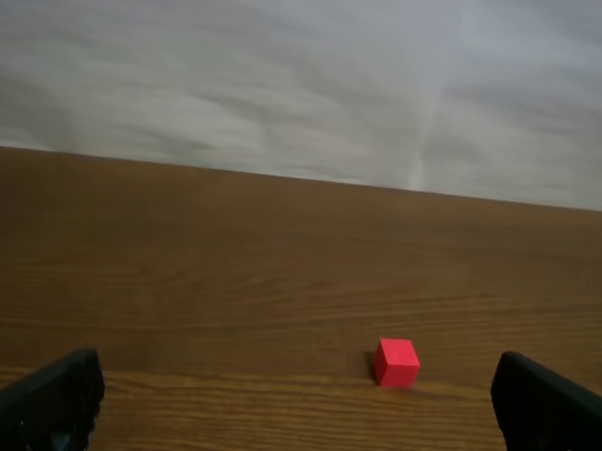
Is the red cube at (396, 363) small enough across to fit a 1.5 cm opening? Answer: No
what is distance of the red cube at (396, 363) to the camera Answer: 12.0 in
